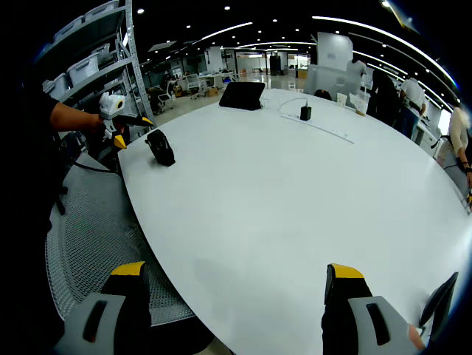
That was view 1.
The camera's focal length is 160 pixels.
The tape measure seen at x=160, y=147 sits 0.370m from the camera.
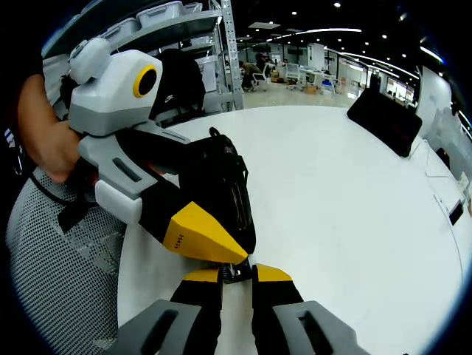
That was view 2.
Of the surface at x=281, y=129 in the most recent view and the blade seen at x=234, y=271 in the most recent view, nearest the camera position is the blade seen at x=234, y=271 in the most recent view.
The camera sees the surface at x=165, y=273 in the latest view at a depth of 0.130m.
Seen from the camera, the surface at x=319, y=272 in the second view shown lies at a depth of 0.115m.
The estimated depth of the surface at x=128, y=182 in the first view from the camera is 0.359m.
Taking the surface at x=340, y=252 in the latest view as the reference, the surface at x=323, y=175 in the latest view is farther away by 0.076m.
